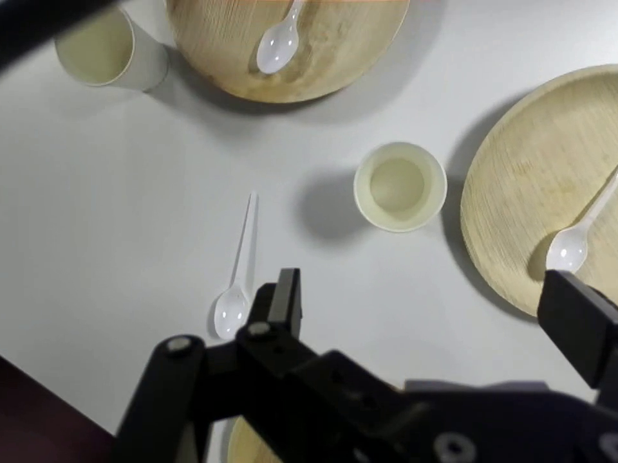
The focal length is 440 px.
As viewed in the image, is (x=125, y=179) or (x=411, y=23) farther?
(x=125, y=179)

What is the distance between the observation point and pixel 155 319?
0.524 m

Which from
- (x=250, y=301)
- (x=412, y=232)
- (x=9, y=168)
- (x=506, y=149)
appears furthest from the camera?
(x=9, y=168)

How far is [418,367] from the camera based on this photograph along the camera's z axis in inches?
18.74

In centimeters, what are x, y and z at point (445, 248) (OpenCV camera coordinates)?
(14.4, 1.8, 45.5)

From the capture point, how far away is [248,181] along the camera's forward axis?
18.97 inches

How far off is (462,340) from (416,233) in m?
0.126

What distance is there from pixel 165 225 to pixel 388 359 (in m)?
0.290

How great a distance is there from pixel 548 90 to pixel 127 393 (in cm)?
56.5

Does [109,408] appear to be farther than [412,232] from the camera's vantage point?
Yes

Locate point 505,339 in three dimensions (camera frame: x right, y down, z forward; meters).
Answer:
(0.207, 0.114, 0.456)

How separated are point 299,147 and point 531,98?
8.98 inches

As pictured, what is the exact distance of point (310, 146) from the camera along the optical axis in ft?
1.527

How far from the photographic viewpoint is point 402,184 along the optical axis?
45.0 centimetres

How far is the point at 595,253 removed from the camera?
42.6 cm

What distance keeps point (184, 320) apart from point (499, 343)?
0.351 m

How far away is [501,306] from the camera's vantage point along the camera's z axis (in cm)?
45.2

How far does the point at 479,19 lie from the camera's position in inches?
16.59

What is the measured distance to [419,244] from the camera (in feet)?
1.505

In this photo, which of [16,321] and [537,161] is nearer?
[537,161]

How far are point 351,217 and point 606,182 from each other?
25.3 centimetres

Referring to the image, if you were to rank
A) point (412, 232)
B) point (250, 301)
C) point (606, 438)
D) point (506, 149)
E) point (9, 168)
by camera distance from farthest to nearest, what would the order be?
1. point (9, 168)
2. point (250, 301)
3. point (412, 232)
4. point (506, 149)
5. point (606, 438)

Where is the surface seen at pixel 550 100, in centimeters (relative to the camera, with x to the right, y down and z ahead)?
(22.5, -12.2, 40.0)
